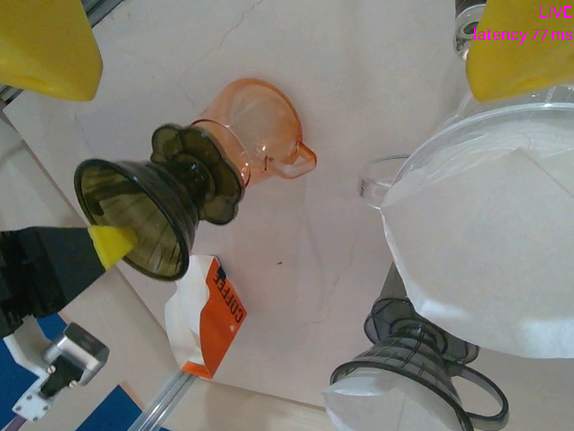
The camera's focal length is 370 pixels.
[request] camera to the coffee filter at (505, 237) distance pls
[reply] around 6 in
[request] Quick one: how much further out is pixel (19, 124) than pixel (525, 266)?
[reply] around 19 in
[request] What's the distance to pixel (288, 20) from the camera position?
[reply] around 13 in
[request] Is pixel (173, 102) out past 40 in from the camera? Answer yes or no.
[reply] no
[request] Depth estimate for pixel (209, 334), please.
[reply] around 21 in
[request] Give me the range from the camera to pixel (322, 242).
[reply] around 18 in
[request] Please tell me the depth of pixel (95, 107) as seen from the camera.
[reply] around 20 in
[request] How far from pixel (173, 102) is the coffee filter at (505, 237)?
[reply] around 15 in
